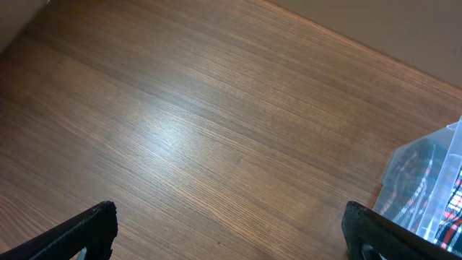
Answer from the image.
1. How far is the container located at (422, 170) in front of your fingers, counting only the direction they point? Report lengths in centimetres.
Around 15.3 cm
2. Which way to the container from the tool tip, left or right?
Right
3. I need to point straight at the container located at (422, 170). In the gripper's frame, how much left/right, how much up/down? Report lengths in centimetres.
Right by 22.4 cm, then down by 8.9 cm
